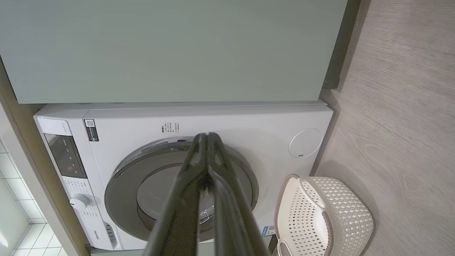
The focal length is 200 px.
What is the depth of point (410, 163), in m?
0.434
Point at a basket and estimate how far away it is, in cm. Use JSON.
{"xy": [343, 228], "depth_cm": 48.5}
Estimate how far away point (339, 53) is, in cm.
58.2
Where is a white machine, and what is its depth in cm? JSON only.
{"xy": [118, 143], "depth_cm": 57.1}
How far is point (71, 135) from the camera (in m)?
0.544
